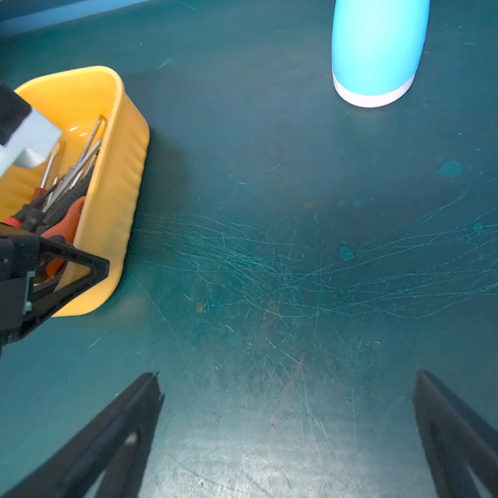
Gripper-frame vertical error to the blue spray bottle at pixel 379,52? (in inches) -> The TCP, moving up or down in the gripper frame to center on the blue spray bottle at pixel 379,52, needs to go 4.5 inches up.
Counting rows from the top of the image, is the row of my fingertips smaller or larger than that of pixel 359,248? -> The row number is larger for the fingertips.
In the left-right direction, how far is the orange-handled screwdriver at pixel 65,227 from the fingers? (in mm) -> That's 198 millimetres to the left.
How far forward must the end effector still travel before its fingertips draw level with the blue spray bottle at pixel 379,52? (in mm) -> Estimated 216 millimetres.
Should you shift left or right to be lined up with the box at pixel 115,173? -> Left for the box at pixel 115,173.
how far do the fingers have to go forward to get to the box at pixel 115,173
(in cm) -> Looks like 20.6 centimetres.
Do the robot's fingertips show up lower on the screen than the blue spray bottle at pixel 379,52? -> Yes.
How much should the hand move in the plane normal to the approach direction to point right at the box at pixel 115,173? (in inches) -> The in-plane displacement from the gripper axis to the box at pixel 115,173 amounts to 6.4 inches to the left and 0.8 inches up.
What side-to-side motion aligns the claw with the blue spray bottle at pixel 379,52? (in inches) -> For the blue spray bottle at pixel 379,52: 3.2 inches to the right.
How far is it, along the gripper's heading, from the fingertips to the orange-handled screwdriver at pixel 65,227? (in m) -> The orange-handled screwdriver at pixel 65,227 is 0.169 metres ahead.
